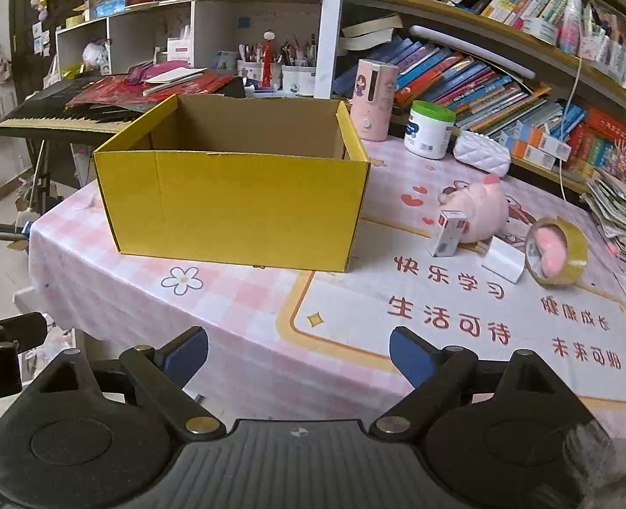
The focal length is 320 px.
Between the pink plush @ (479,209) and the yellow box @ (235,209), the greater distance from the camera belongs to the pink plush.
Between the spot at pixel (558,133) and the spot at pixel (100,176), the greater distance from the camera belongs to the spot at pixel (558,133).
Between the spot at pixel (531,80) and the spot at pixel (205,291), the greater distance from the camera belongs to the spot at pixel (531,80).
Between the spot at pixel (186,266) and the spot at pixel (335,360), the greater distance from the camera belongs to the spot at pixel (186,266).
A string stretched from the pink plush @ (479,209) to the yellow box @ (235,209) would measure 28 cm.
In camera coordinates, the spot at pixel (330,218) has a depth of 27 cm.
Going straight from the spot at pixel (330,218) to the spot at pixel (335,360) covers 12 cm.
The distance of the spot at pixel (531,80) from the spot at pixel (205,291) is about 83 cm.
